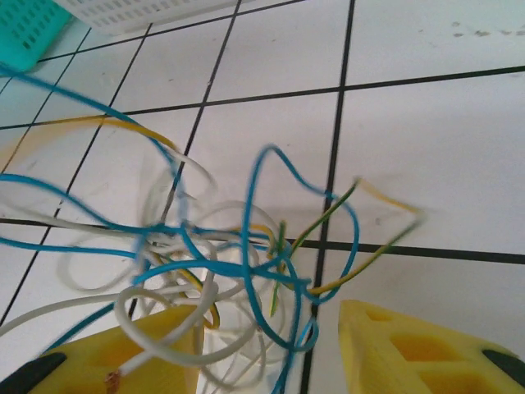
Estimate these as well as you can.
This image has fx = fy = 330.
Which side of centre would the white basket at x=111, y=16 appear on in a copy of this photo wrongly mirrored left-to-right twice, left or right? Left
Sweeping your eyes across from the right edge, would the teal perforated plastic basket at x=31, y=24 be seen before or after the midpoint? After
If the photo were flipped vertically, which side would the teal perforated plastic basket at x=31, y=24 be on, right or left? Left
